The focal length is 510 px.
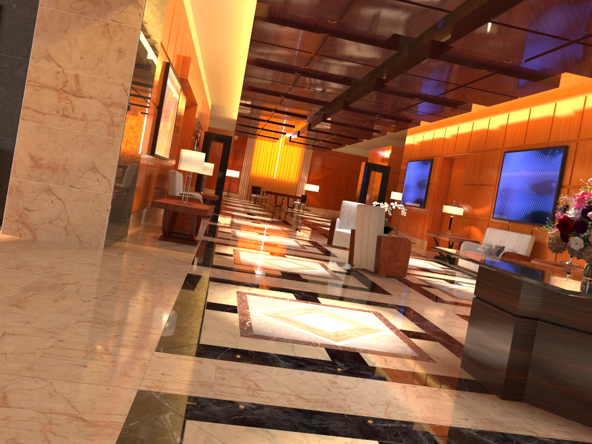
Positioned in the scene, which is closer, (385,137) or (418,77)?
(418,77)

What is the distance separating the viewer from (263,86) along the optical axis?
12090mm

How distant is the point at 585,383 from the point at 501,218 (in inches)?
323

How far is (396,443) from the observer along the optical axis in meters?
2.16

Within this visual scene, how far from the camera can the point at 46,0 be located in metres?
5.28

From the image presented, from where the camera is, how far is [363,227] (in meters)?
7.38

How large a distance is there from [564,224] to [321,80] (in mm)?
7689

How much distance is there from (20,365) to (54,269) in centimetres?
207

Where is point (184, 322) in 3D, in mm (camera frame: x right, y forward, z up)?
(-729, 3354, -795)

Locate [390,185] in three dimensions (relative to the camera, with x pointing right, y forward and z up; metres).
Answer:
(3.88, 21.04, 0.64)

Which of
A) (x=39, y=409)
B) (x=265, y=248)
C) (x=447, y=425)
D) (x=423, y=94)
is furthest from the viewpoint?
(x=423, y=94)

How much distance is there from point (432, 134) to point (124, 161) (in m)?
11.2

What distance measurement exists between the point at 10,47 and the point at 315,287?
468 centimetres

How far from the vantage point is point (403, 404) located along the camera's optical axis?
2616mm

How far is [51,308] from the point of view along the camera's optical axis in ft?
10.4

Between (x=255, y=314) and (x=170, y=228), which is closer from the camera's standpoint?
(x=255, y=314)

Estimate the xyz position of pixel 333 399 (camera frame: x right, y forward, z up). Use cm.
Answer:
(18, 252, -97)

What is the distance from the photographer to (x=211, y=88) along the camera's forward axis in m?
19.0

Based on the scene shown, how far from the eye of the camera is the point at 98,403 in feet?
6.74

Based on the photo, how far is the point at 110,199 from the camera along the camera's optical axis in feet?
17.9

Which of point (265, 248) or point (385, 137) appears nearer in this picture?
point (265, 248)

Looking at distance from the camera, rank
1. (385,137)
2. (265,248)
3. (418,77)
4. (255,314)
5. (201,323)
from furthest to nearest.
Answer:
1. (385,137)
2. (418,77)
3. (265,248)
4. (255,314)
5. (201,323)

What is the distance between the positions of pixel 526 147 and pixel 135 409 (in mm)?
9885
